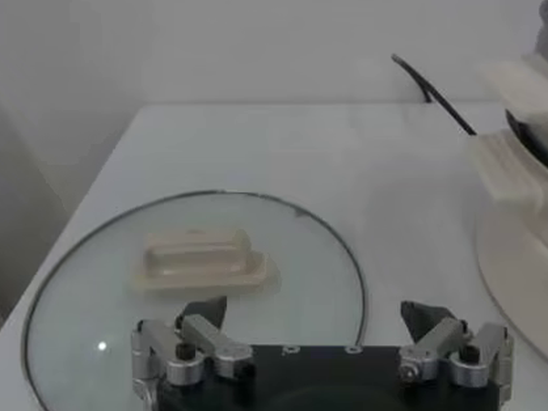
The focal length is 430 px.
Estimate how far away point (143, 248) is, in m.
0.34
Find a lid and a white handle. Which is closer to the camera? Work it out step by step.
Lid: pixel (303, 309), depth ≈ 35.9 cm
White handle: pixel (544, 98), depth ≈ 24.2 cm
Compare the depths: 24.2 < 35.9
Answer: white handle
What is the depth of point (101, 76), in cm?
62.9
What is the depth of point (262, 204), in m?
0.46
